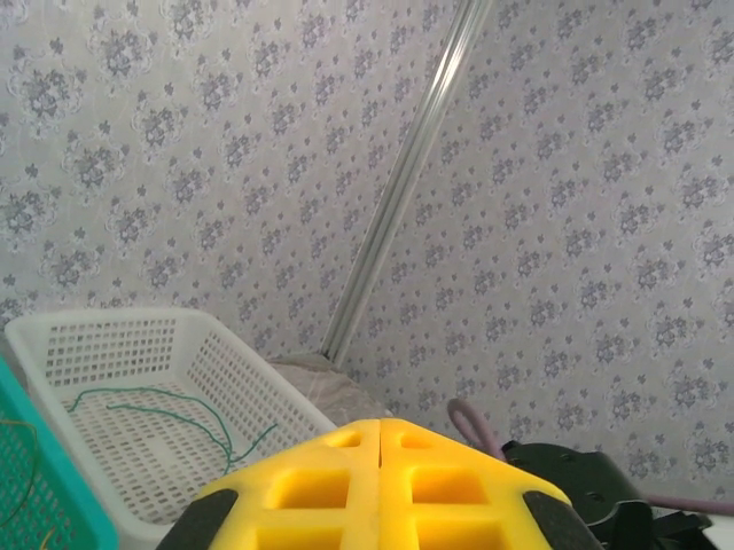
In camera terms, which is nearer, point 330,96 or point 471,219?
point 330,96

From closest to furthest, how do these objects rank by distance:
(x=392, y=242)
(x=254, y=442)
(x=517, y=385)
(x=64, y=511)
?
(x=64, y=511)
(x=254, y=442)
(x=517, y=385)
(x=392, y=242)

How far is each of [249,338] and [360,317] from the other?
10.16 inches

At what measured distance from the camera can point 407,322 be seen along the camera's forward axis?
0.916 m

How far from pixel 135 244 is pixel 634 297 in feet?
2.360

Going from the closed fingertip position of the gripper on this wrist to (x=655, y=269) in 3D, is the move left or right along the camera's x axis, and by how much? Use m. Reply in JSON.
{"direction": "right", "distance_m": 0.419}

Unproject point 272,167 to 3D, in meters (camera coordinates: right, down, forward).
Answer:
(-0.155, -0.166, 0.694)

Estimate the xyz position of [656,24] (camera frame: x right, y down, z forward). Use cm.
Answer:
(42.8, -37.8, 67.0)

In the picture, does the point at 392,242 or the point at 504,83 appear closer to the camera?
the point at 504,83

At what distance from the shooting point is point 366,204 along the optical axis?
35.36 inches

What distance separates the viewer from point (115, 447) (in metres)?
0.515

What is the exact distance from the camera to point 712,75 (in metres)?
0.629

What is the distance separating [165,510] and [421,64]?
0.796m

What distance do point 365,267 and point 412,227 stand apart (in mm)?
131

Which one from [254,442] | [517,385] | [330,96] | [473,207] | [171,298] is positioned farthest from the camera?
[473,207]

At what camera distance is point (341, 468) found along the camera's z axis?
0.071m

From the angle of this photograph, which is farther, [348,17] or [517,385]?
[517,385]

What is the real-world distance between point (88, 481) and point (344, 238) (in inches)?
24.17

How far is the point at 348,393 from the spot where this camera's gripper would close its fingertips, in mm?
782

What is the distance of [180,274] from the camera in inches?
25.96

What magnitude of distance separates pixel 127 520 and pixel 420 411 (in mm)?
628

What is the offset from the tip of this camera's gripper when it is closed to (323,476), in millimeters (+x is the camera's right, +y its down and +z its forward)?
(-9, -3, -22)

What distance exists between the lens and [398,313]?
93.0cm

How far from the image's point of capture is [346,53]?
697 mm

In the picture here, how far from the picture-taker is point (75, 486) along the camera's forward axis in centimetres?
34.5

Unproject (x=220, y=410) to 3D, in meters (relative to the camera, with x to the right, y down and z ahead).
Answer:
(-0.214, 0.190, 0.631)

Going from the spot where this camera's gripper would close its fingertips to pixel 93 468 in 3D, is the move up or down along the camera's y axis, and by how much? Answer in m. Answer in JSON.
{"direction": "down", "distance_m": 0.124}
